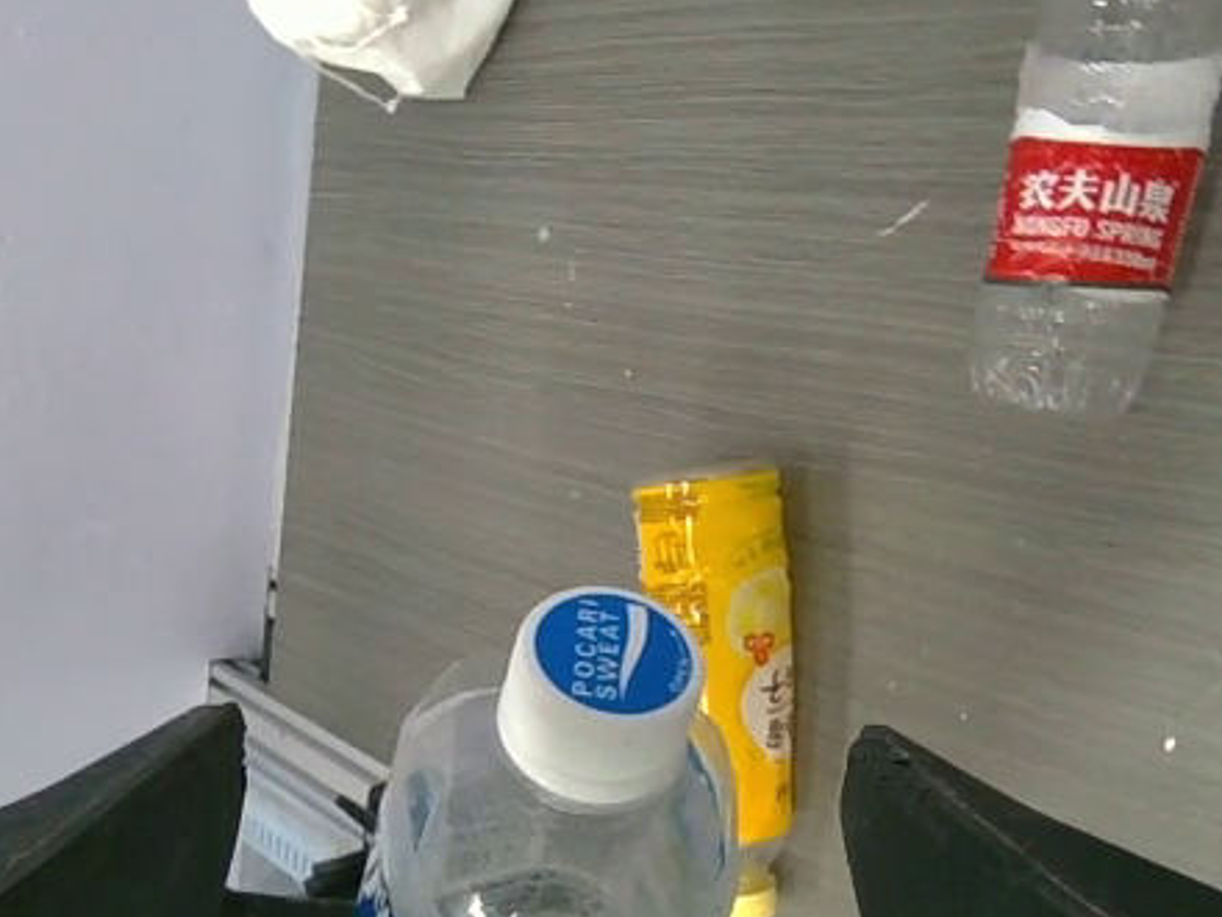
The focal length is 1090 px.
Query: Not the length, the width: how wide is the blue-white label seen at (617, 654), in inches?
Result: ~1.0 inches
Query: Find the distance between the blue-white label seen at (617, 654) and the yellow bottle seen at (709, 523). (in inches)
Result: ~12.3 inches
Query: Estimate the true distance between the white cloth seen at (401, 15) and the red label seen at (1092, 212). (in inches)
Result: ~14.2 inches
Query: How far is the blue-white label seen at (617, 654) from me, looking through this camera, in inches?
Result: ~6.6 inches
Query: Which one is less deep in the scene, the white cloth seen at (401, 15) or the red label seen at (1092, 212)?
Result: the red label
